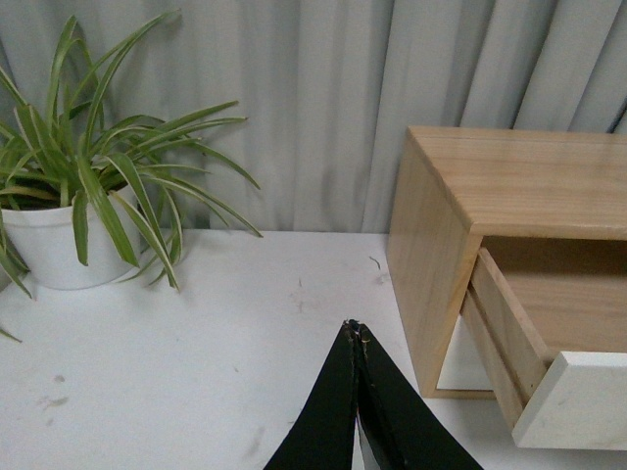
Question: Identify whichever of the drawer seen at x=578, y=401 and the white pot seen at x=59, y=246 lies farther from the camera.
Answer: the white pot

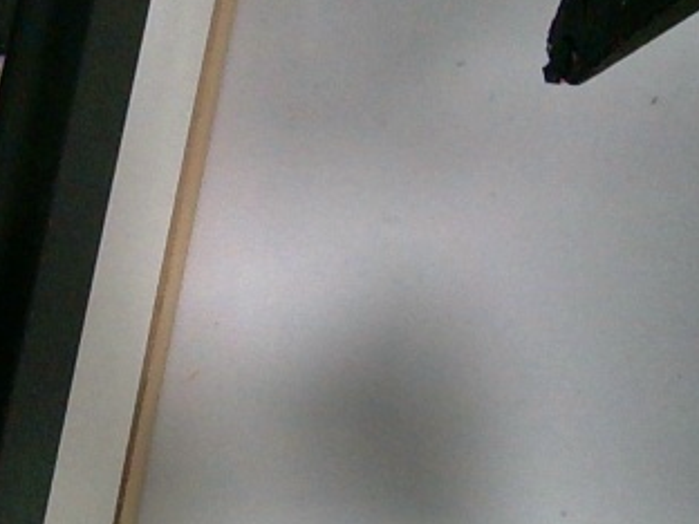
Question: Identify whichever of point x=231, y=319 and the handle seen at x=39, y=294 lies farther from the camera.
Answer: point x=231, y=319

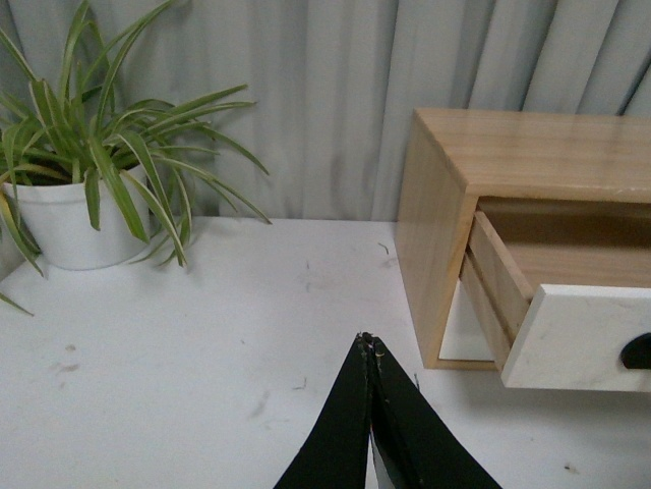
Question: Identify whichever of the bare table seen at x=203, y=346 and point x=137, y=34 lies farther from the camera.
Answer: point x=137, y=34

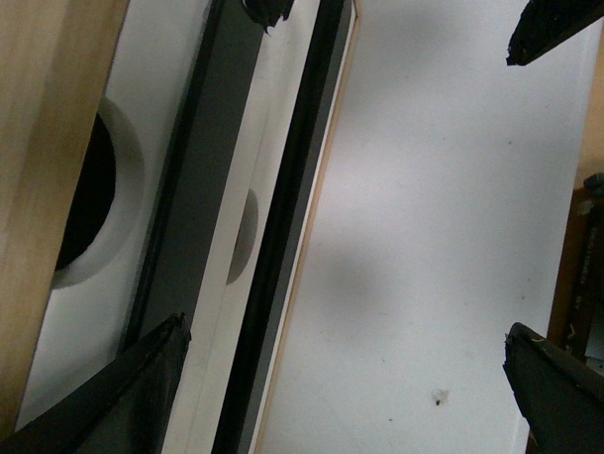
Question: Identify whichever of point x=553, y=73 and point x=58, y=345 lies farther from the camera.
Answer: point x=553, y=73

